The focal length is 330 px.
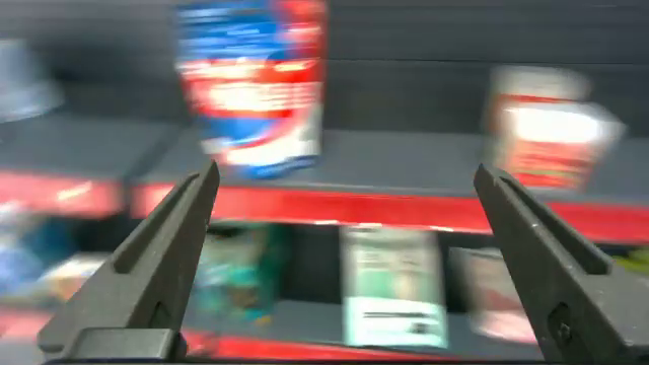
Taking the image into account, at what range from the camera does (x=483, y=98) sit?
0.558 meters

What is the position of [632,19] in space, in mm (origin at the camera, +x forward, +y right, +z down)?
(489, 455, -248)

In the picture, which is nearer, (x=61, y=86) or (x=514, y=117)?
(x=514, y=117)

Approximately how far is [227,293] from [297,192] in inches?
13.34

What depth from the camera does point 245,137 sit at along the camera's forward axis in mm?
389

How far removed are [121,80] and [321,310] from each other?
0.618m

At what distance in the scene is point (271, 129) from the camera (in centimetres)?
37.9

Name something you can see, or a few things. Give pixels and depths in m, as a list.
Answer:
- pouch [254, 86]: 0.364 m
- tub [549, 127]: 0.325 m

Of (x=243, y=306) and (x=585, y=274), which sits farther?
(x=243, y=306)

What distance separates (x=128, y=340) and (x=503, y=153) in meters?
0.409

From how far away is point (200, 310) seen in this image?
2.272ft

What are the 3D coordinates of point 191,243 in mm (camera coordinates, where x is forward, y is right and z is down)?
(106, -42, 18)

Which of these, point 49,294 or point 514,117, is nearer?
point 514,117

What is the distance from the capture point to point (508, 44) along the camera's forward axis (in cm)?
53.9

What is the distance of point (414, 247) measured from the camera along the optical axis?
681mm

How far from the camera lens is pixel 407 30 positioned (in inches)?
21.77

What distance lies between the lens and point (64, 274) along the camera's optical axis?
2.255 feet

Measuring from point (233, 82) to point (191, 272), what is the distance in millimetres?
305
